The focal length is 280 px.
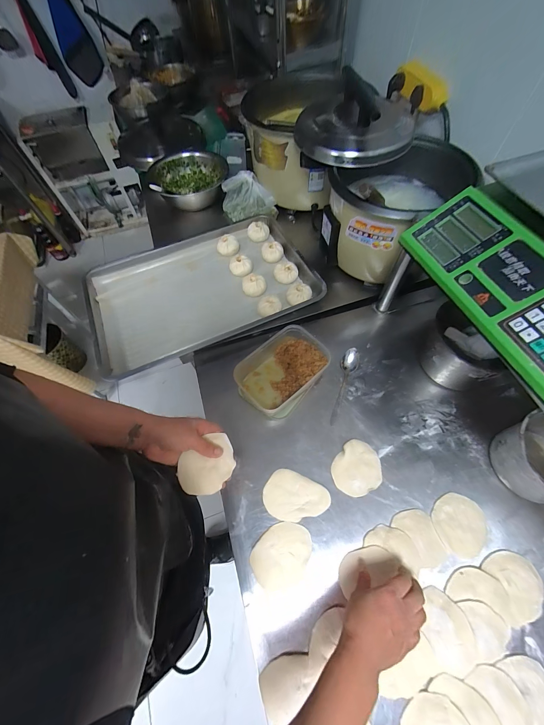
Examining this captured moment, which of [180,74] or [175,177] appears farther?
[180,74]

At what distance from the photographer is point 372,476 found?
1.822 ft

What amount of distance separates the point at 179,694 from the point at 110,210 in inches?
105.57

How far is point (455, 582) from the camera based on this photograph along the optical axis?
475 mm

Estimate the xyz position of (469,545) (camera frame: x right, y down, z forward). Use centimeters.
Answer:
(34.8, 32.2, 49.8)

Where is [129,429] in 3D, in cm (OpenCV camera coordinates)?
(-20.6, 9.6, 40.6)

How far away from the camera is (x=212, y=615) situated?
3.327 ft

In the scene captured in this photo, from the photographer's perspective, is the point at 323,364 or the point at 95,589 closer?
the point at 95,589

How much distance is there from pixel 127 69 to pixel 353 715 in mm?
2612

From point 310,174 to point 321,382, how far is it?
611 mm

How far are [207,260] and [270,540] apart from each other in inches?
29.43

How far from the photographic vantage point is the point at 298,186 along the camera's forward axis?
873mm

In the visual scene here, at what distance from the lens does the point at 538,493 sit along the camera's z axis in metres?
0.48

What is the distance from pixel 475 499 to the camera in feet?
1.75

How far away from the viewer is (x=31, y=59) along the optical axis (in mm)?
1510

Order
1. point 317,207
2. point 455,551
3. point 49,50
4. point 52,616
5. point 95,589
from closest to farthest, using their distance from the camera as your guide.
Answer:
1. point 52,616
2. point 95,589
3. point 455,551
4. point 317,207
5. point 49,50

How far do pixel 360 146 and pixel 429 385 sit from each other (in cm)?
56.9

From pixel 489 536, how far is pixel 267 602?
853mm

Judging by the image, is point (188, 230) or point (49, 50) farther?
point (49, 50)

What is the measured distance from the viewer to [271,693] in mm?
405

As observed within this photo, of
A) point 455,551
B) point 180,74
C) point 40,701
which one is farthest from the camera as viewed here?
point 180,74

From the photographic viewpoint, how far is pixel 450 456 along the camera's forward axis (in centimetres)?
57.4

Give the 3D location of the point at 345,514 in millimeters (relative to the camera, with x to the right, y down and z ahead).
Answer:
(138, 286, 530)
